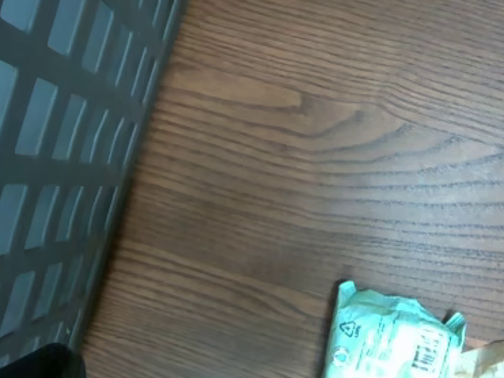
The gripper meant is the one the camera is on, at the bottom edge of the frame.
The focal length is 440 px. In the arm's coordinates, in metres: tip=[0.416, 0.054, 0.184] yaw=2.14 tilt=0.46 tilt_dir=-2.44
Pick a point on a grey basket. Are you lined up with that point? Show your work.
Grey basket: pixel (10, 57)
Spot straight below the gripper: (305, 267)
Offset right in the picture ≈ -0.084 m
Offset up in the picture ≈ 0.080 m
Picture right, in the arm's axes = (cos(yaw), sin(yaw)) = (cos(2.14), sin(2.14)) = (-0.539, 0.842)
Picture up, in the arm's axes = (-sin(yaw), cos(yaw)) = (-0.842, -0.539)
Move = offset right × picture right + offset up × picture up = -0.084 × (-0.539, 0.842) + 0.080 × (-0.842, -0.539) = (-0.022, -0.114) m
New position = tip + move = (0.416, 0.054) + (-0.022, -0.114) = (0.394, -0.060) m
Distance to move = √((-0.022)² + (-0.114)²) = 0.116 m
Lined up (within 0.02 m)? 0.116 ≥ 0.02, so no
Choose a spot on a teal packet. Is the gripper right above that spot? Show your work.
Teal packet: pixel (393, 350)
Spot straight below the gripper: (305, 267)
Offset right in the picture ≈ 0.052 m
Offset up in the picture ≈ -0.044 m
Picture right, in the arm's axes = (cos(yaw), sin(yaw)) = (cos(2.14), sin(2.14)) = (-0.539, 0.842)
Picture up, in the arm's axes = (-sin(yaw), cos(yaw)) = (-0.842, -0.539)
Move = offset right × picture right + offset up × picture up = 0.052 × (-0.539, 0.842) + (-0.044) × (-0.842, -0.539) = (0.009, 0.068) m
New position = tip + move = (0.416, 0.054) + (0.009, 0.068) = (0.425, 0.122) m
Distance to move = √(0.009² + 0.068²) = 0.069 m
Lined up (within 0.02 m)? 0.069 ≥ 0.02, so no
